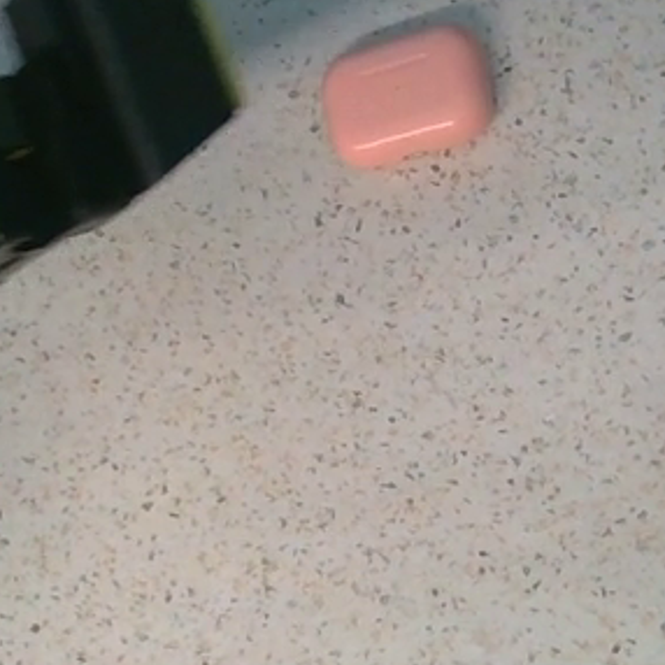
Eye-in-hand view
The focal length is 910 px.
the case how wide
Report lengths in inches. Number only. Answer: 1.6
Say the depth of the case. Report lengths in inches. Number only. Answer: 12.5
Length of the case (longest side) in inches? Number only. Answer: 2.4
